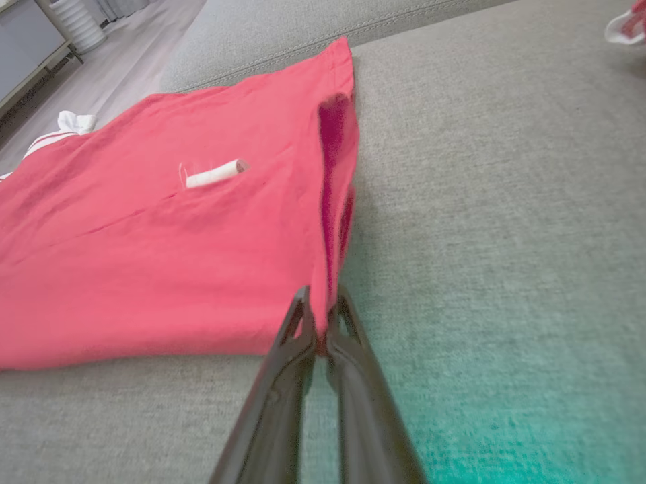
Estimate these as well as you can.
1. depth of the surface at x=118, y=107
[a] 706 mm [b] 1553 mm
[b]
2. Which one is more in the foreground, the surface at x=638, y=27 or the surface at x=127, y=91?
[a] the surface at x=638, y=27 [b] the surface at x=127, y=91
[a]
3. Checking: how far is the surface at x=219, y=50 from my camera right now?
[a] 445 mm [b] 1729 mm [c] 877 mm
[a]
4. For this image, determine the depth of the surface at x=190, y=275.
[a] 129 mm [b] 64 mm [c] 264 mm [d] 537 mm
[a]
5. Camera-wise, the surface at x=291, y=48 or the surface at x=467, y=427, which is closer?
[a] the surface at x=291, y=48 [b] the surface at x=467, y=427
[b]
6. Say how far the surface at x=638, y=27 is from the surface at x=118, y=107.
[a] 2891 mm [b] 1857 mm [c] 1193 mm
[b]
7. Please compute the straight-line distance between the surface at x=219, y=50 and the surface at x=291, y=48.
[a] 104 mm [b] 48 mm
[a]
